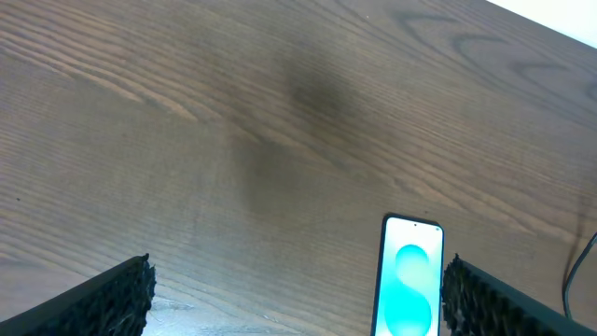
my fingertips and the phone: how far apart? 283 mm
